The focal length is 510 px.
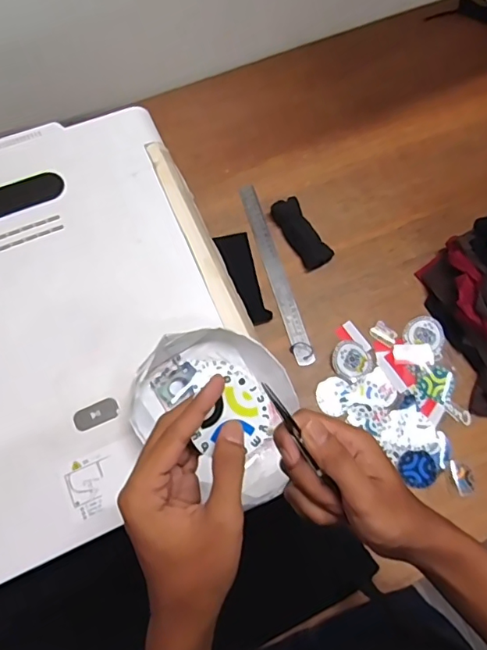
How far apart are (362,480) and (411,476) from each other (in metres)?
0.425

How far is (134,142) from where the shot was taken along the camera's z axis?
684mm

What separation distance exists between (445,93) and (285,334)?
56.1cm

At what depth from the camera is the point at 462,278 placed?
0.743m

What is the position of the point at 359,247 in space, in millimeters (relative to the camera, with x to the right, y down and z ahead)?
(191, -128, 833)

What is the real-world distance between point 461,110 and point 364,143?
0.665 ft

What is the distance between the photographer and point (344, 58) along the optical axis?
3.218 ft

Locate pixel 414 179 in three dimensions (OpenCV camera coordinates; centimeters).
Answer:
(30.0, -25.5, 88.2)

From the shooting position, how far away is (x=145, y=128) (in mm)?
698

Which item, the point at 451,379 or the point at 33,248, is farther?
the point at 451,379

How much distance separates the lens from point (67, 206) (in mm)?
657

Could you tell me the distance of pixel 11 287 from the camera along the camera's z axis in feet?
2.044

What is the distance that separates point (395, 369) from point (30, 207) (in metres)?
0.562

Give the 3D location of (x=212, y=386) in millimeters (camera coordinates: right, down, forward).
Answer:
(-20, 41, 337)

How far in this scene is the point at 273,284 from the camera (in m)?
0.817

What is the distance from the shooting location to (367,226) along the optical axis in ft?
2.754

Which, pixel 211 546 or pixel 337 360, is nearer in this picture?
pixel 211 546

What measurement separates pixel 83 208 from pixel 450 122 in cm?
67.8

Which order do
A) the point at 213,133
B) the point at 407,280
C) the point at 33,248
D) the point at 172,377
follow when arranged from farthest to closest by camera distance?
the point at 213,133, the point at 407,280, the point at 33,248, the point at 172,377

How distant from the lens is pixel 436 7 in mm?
997

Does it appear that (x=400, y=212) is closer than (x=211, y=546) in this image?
No

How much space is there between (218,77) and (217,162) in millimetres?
260

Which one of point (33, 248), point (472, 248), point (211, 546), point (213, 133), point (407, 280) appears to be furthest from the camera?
point (213, 133)
